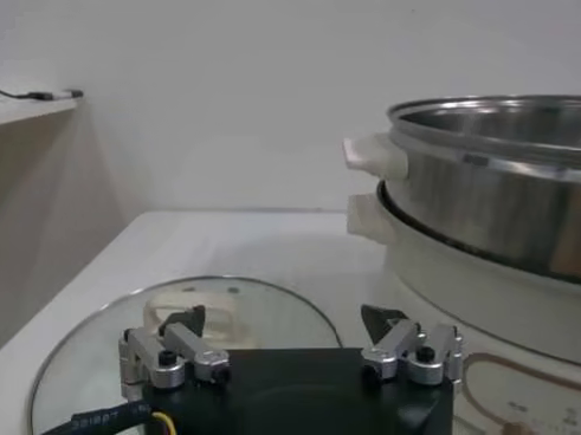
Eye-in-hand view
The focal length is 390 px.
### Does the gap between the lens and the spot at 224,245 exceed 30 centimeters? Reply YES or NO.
YES

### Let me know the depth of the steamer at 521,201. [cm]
23.0 centimeters

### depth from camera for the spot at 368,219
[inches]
13.7 inches

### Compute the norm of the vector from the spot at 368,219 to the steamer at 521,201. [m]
0.133 meters

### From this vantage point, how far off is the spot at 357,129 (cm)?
67.0 centimeters

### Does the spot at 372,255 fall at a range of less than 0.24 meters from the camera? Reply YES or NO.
NO

